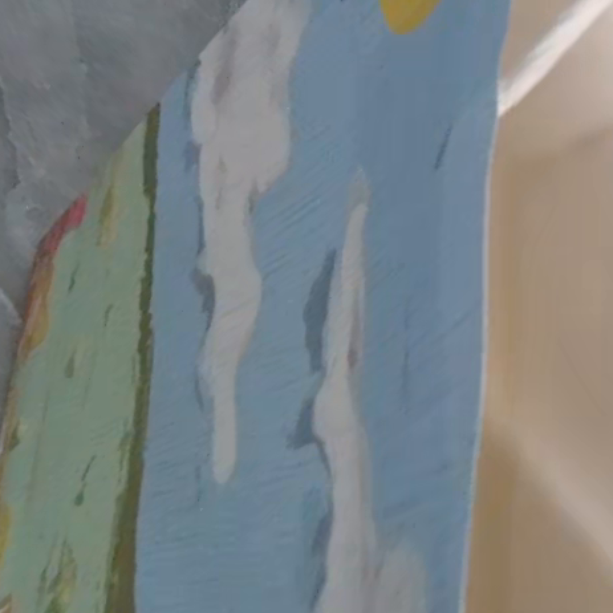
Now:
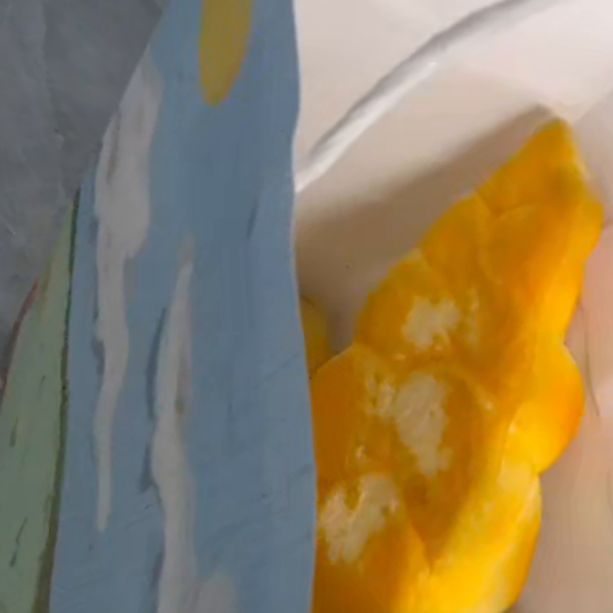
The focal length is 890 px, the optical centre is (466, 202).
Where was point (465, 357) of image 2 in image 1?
moved
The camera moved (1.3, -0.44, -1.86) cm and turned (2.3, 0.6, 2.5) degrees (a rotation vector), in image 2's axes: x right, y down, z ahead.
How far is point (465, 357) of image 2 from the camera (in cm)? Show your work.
Match in image 1: it moved, so can't triangulate
Depth ≈ 20.4 cm
